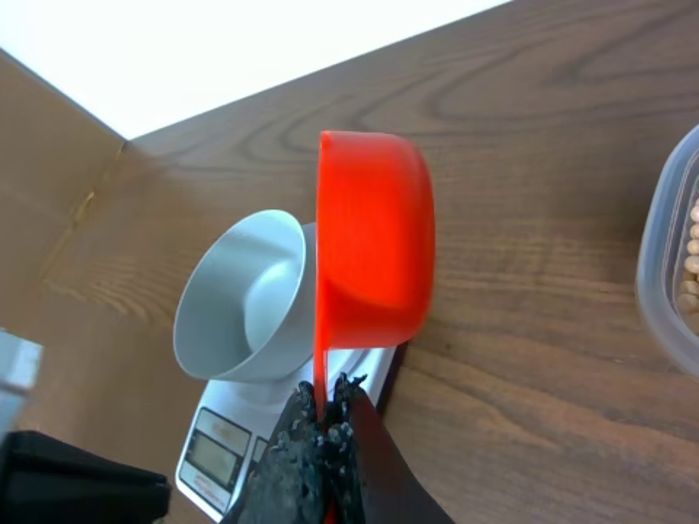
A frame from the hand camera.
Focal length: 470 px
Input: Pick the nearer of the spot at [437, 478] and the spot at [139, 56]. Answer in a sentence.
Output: Pretty sure it's the spot at [437, 478].
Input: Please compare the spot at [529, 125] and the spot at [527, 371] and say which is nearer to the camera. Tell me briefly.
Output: The spot at [527, 371], I think.
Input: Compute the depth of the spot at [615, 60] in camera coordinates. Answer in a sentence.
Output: I'd say 31.6 centimeters.
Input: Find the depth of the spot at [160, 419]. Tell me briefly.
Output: 42.1 centimeters or so.
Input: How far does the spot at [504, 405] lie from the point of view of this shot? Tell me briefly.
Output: Roughly 25.0 centimeters from the viewpoint.
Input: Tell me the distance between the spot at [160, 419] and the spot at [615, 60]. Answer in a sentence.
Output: They're about 45.3 centimeters apart.
